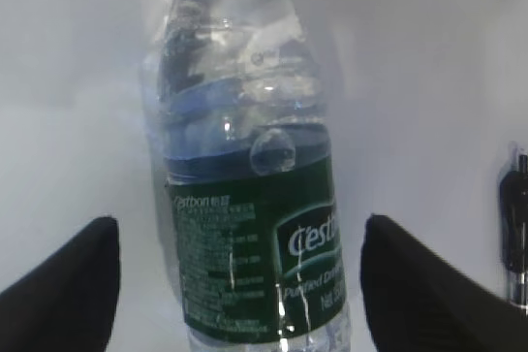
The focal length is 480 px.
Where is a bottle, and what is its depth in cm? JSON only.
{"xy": [246, 136], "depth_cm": 14.9}
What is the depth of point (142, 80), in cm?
18.8
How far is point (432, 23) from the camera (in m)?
0.22
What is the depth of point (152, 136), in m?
0.19
